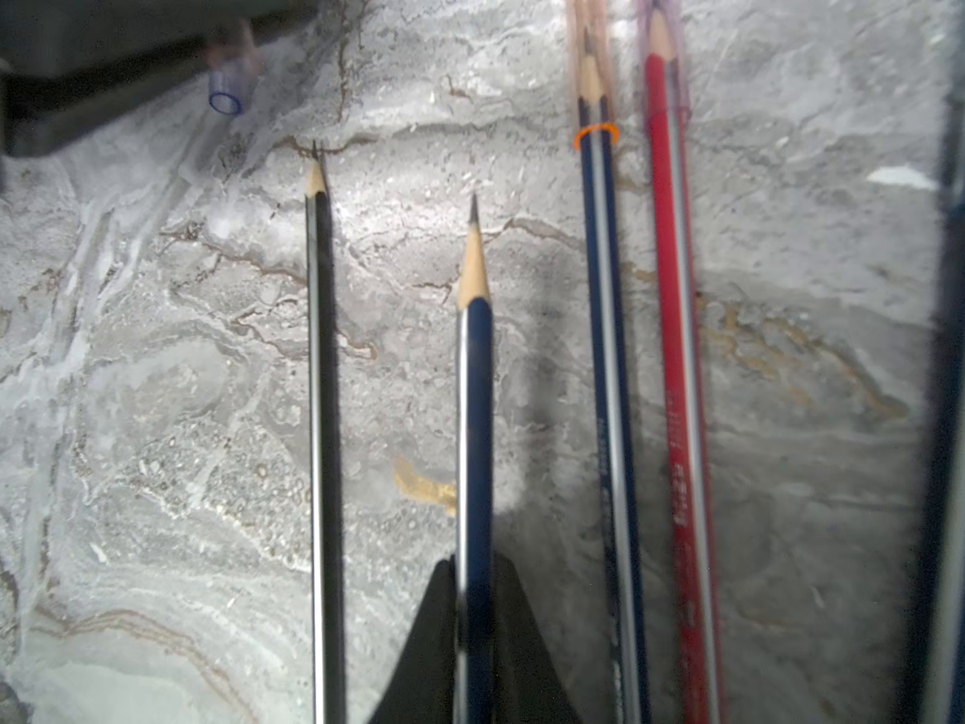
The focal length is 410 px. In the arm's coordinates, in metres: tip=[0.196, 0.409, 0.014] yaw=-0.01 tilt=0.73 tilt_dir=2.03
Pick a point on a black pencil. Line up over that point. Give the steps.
Black pencil: pixel (322, 375)
Where the gripper would land: (483, 585)
Gap right in the picture ~ -0.051 m
Gap up in the picture ~ 0.048 m
Picture right, in the arm's axes = (cos(yaw), sin(yaw)) = (cos(-0.01), sin(-0.01)) = (1.000, -0.010)
Picture up, in the arm's axes = (-sin(yaw), cos(yaw)) = (0.010, 1.000)
Move = gap right * picture right + gap up * picture up = -0.051 * (1.000, -0.010) + 0.048 * (0.010, 1.000) = (-0.051, 0.049) m
Goal = tip + move = (0.196, 0.409) + (-0.051, 0.049) = (0.145, 0.458) m
Length of the move = sqrt((-0.051)**2 + 0.049**2) = 0.071 m
Lined up to begin with (within 0.02 m)? 0.071 >= 0.02, so no
